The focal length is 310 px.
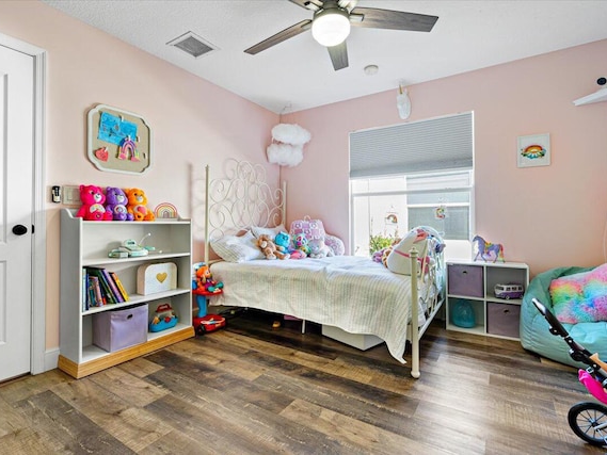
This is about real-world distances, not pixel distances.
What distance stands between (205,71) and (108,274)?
2106 millimetres

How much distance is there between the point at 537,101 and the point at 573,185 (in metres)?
0.81

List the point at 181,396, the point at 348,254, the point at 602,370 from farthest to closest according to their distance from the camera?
1. the point at 348,254
2. the point at 181,396
3. the point at 602,370

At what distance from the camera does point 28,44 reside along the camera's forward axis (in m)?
1.94

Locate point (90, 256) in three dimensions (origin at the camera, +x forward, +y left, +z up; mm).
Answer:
(2232, 1579, -213)

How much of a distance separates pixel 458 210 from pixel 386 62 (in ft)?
5.30

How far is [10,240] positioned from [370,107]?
11.4ft

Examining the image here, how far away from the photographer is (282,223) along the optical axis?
4.16 m

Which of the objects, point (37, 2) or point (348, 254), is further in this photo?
point (348, 254)

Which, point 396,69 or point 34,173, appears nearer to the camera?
point 34,173

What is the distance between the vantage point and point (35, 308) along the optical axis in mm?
1974

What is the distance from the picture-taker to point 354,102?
371 cm

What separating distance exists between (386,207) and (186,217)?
7.26ft

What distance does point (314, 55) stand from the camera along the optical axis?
275 cm

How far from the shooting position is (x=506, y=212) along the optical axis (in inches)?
117

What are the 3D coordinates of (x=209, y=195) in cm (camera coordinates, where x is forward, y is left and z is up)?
(319, 98, 33)

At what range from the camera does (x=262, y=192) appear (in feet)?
13.0

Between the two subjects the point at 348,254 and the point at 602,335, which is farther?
the point at 348,254

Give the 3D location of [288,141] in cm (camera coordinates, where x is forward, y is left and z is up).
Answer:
(383, 19, 107)

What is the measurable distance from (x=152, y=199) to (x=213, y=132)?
1.05m

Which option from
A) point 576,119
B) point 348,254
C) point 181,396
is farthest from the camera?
point 348,254

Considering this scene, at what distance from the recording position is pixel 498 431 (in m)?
1.47

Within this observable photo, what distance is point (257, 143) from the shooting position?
3871 millimetres
